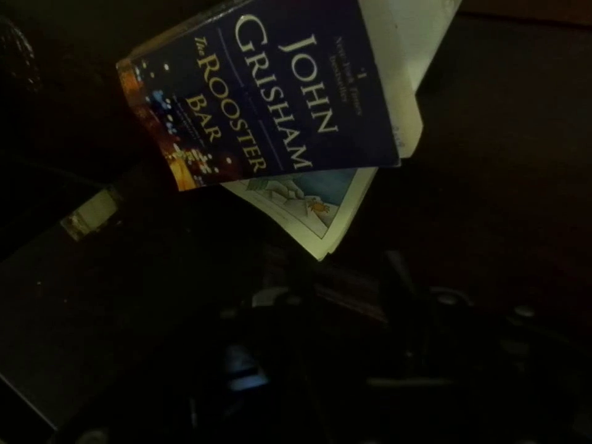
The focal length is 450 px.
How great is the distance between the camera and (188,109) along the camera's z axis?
304 mm

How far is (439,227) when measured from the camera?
0.336 m

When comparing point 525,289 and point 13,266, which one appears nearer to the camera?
point 13,266

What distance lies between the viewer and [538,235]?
305 millimetres

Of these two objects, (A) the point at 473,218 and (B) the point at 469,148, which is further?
(A) the point at 473,218

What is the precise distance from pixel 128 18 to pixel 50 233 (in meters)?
0.183

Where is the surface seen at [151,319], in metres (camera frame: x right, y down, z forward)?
(-0.109, 0.074, 0.333)

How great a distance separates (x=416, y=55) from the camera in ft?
0.799

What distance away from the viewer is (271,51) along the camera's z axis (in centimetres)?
24.7

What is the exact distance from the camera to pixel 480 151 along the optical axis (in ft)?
0.946

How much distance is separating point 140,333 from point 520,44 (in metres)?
0.299

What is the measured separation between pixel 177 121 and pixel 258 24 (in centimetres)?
10.5

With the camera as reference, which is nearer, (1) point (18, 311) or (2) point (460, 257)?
(1) point (18, 311)

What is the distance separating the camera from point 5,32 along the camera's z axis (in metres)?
0.431

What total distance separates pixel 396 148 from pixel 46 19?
347mm

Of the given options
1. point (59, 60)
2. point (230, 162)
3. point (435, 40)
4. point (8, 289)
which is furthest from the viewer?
point (59, 60)

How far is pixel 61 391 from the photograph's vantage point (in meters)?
0.277

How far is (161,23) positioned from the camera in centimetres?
34.1

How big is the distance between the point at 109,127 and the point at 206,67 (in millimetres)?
217

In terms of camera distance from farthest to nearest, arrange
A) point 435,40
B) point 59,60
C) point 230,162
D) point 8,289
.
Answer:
point 59,60, point 230,162, point 8,289, point 435,40

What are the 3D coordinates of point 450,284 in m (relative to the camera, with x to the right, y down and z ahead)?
(0.120, 0.049, 0.364)

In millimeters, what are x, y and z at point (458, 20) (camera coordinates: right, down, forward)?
(86, -108, 250)

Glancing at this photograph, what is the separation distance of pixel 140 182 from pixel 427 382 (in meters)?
0.296
